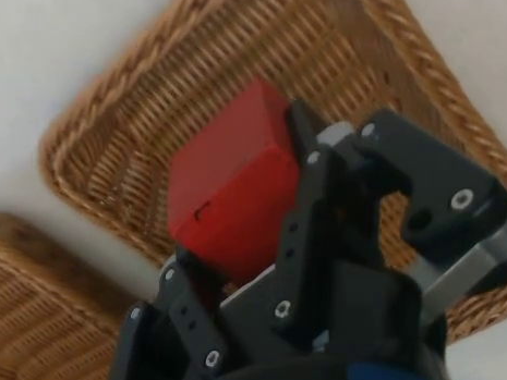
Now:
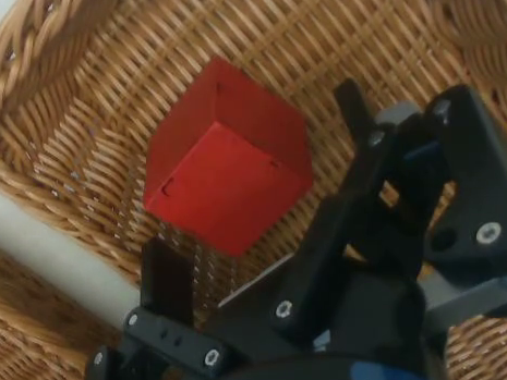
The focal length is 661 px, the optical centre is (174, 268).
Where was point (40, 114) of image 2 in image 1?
[92, 146]
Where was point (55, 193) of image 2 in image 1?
[102, 203]
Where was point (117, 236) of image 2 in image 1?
[145, 233]
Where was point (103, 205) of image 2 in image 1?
[135, 210]
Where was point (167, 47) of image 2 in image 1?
[184, 96]
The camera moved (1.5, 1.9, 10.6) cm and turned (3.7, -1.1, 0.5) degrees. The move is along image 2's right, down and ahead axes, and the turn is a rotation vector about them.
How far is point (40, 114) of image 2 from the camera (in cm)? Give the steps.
Same point in image 1: (92, 146)
Lens distortion: small
Corrected for the turn = (92, 146) rotated by (-3.7, 1.1, -0.5) degrees = (105, 191)
Disparity in y = 191 - 114 = 77 px
Pixels from centre = 191 - 268 = -77 px
Depth = (focal length · move down - pixels from centre · move ahead) / disparity = (661 · 1.9 - (-77) · 10.6) / 77 = (1255.9 - (-816.2)) / 77 = 2072.1 / 77 = 26.9 cm
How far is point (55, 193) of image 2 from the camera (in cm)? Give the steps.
Same point in image 1: (102, 203)
Lens distortion: small
Corrected for the turn = (102, 203) rotated by (-3.7, 1.1, -0.5) degrees = (115, 247)
Disparity in x = 115 - 55 = 60 px
Pixels from centre = 115 - 174 = -59 px
Depth = (focal length · move right - pixels from centre · move ahead) / disparity = (661 · 1.5 - (-59) · 10.6) / 60 = (991.5 - (-625.4)) / 60 = 1616.9 / 60 = 26.9 cm
